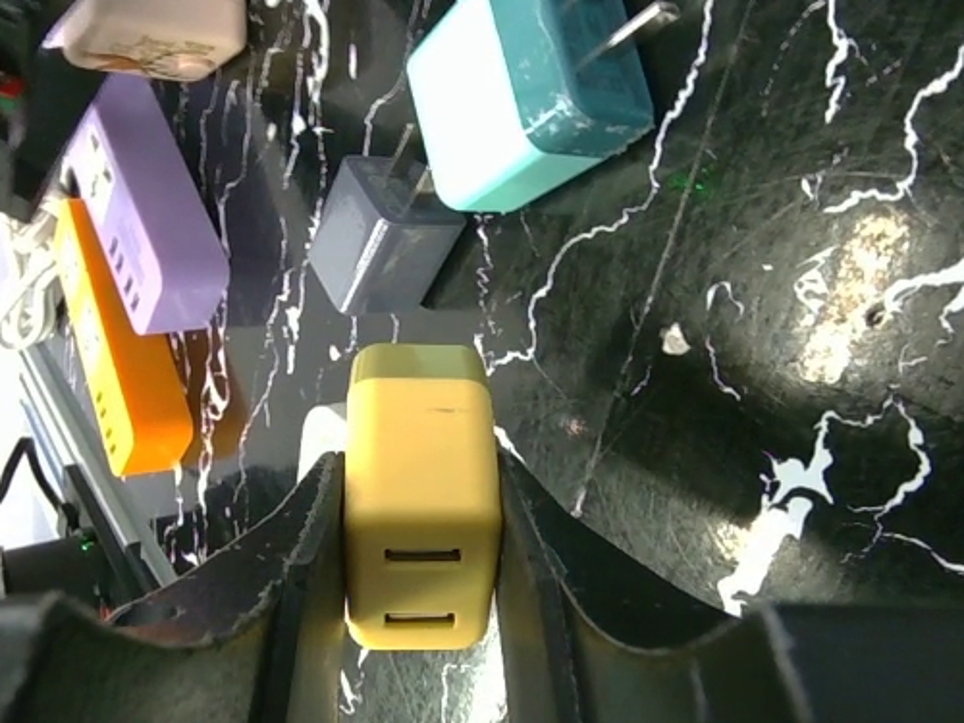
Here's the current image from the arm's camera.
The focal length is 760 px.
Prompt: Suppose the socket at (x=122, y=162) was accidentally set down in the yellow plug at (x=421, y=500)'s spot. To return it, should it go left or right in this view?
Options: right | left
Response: left

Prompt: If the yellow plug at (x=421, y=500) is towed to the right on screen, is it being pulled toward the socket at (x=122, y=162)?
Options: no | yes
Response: no

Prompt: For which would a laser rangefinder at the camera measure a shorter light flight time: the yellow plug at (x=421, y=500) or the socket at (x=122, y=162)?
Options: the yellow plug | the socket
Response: the yellow plug

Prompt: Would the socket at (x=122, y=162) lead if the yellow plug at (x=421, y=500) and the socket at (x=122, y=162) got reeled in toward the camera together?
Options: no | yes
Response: no

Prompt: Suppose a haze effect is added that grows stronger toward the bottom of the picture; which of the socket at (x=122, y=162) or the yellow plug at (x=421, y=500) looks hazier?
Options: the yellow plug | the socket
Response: the yellow plug

